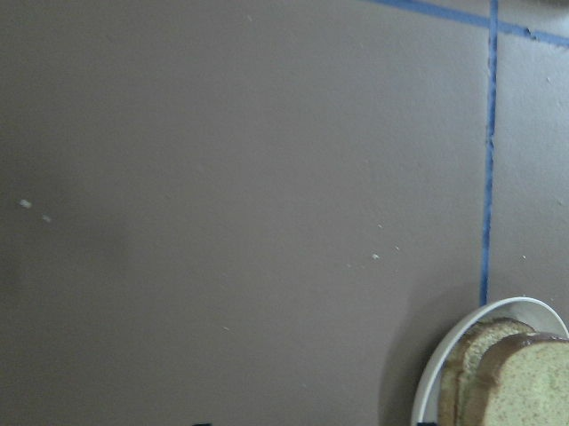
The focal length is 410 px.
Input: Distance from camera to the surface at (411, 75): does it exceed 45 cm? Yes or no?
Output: No.
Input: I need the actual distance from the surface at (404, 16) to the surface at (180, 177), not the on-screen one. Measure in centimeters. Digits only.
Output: 21.5
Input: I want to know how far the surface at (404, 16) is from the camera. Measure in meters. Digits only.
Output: 0.322
